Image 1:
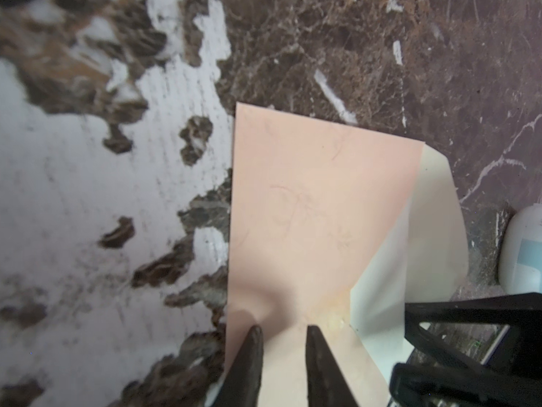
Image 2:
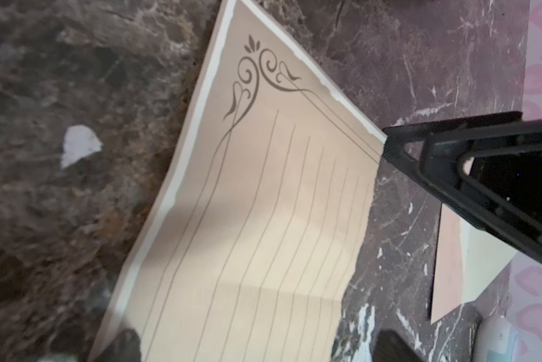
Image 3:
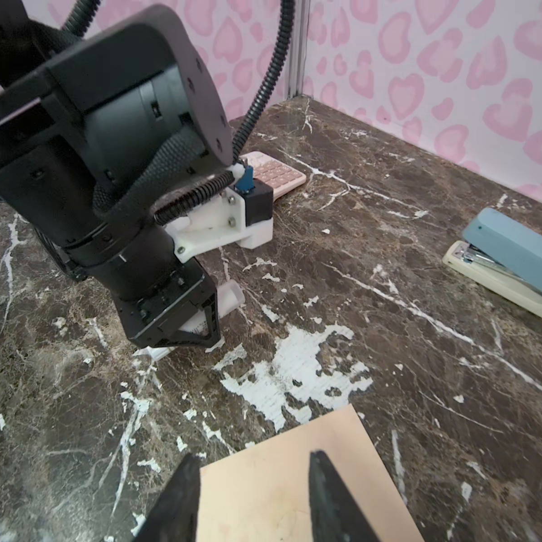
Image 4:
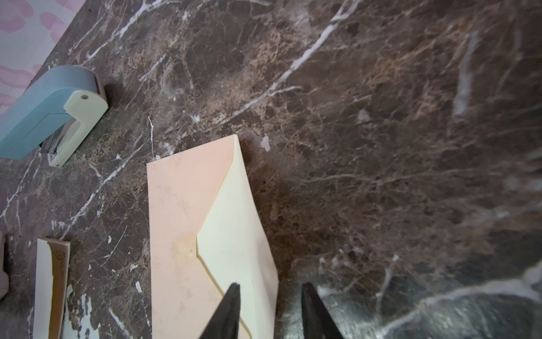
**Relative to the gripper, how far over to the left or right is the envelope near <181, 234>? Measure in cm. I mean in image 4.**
7.8 left

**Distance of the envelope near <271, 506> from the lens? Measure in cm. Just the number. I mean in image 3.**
22.3

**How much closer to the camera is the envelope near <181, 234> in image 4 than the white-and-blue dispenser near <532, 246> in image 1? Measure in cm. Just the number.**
7.2

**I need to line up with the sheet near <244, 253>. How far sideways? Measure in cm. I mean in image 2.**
0.3 left

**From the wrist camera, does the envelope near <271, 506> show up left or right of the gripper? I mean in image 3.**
right

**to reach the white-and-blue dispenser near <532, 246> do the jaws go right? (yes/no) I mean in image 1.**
Yes

